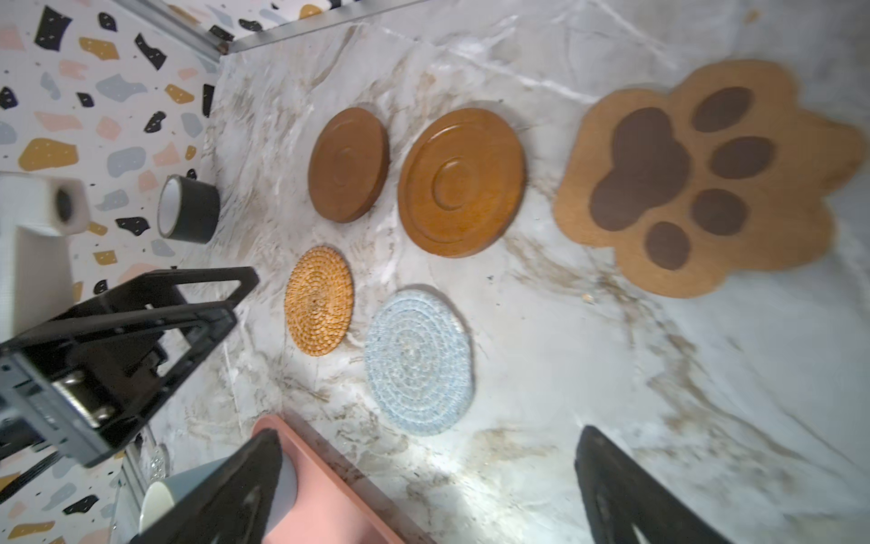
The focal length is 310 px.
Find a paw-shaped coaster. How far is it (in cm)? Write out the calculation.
Pixel: (702, 172)
Endpoints: (682, 83), (734, 269)
Span in pixels = √((734 - 682)² + (269 - 83)²) = 193 px
True span ≈ 9.8 cm
Distance from the camera = focal length × true span / span in pixels = 310 × 9.8 / 193 = 15.7 cm
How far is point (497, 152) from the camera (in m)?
0.219
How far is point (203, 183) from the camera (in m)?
0.477
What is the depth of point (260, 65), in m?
0.447
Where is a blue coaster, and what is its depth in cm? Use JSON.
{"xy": [418, 350], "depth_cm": 24.5}
